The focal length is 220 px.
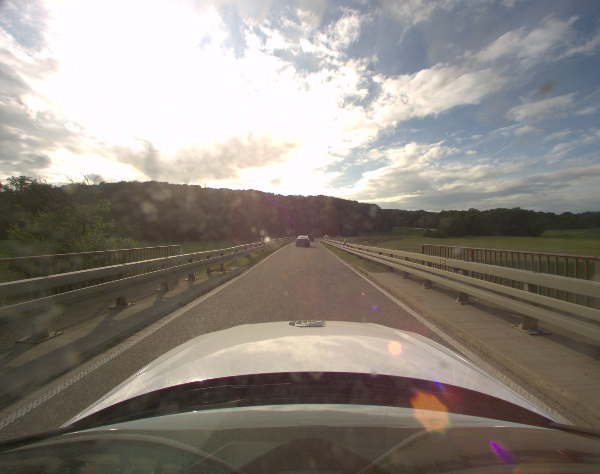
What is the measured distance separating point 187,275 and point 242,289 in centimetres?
249

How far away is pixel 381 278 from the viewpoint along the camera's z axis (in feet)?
22.3

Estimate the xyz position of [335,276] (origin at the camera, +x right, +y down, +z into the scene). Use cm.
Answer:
(111, 141, 790)

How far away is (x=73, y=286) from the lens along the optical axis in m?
3.26

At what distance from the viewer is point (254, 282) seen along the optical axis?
22.9 ft

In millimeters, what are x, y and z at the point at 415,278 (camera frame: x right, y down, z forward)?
(3226, 1237, 6512)

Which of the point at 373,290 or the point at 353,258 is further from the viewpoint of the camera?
the point at 353,258

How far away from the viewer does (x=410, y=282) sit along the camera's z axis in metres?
6.08

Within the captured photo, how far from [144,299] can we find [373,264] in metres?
8.50

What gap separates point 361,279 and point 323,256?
7483 millimetres

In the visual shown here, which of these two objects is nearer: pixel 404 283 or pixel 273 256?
pixel 404 283

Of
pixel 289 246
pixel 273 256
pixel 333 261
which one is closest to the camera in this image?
pixel 333 261

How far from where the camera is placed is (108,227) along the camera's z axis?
42.1 feet

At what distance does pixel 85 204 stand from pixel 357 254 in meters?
15.3

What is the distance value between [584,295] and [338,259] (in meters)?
33.3

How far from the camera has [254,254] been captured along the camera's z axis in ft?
47.3

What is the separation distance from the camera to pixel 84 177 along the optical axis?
11.4m

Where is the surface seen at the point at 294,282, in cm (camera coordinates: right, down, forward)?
(-30, 142, 696)

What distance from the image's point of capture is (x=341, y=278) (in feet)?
24.4

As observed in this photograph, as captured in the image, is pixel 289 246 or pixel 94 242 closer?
pixel 94 242

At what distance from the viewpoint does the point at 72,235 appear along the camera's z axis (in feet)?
39.4

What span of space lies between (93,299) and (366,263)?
30.7ft

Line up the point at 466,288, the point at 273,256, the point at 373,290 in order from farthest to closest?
the point at 273,256 > the point at 373,290 > the point at 466,288
